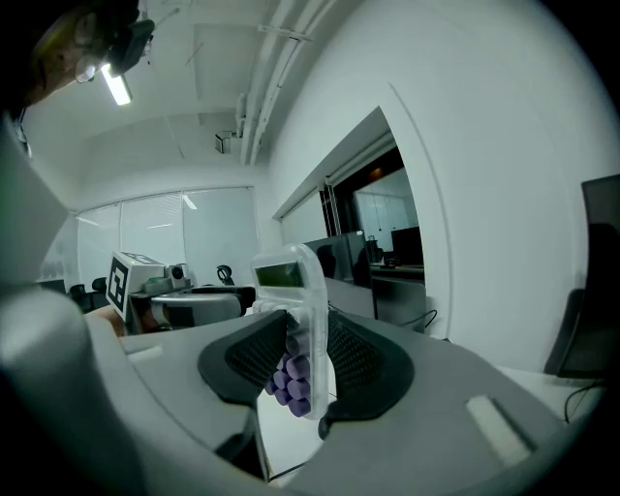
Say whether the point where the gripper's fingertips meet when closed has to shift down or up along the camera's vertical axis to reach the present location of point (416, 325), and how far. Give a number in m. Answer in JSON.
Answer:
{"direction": "down", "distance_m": 0.246}

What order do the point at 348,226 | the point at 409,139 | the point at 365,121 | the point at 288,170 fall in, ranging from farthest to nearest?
the point at 288,170
the point at 348,226
the point at 365,121
the point at 409,139

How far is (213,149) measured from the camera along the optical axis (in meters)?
2.014

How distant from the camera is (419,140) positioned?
1.297 feet

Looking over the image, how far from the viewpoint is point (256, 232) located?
2.307m

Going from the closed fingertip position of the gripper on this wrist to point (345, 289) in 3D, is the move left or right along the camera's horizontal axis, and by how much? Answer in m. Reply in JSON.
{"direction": "right", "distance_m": 0.157}

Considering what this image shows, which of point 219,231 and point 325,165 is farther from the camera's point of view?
point 219,231

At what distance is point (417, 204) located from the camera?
1.511 feet

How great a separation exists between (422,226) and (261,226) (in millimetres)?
2245

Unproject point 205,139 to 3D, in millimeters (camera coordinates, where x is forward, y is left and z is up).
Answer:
(1933, 1808, 1846)

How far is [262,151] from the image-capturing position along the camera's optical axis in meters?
2.353

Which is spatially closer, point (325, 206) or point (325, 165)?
point (325, 165)

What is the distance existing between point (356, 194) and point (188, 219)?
2.352 meters

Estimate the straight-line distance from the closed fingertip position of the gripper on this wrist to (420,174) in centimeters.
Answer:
60.3

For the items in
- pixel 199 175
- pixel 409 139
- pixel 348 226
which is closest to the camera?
pixel 409 139

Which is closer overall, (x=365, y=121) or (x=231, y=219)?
(x=365, y=121)

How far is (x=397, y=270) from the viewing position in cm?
81.2

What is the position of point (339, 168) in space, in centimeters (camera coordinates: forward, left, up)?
(104.5, -23.9, 58.4)

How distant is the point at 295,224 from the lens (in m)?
1.905

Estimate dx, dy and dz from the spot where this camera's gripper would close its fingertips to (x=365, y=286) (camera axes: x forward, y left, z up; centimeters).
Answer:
(35.5, -19.9, -9.0)

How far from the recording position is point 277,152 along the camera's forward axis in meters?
1.831

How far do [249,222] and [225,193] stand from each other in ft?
2.072

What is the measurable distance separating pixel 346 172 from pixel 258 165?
1.962m

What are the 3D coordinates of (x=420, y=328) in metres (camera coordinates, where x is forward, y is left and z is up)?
(0.408, -0.406, -0.309)

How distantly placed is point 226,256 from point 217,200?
0.911 m

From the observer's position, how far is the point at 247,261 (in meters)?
2.222

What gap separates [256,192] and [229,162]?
2.405ft
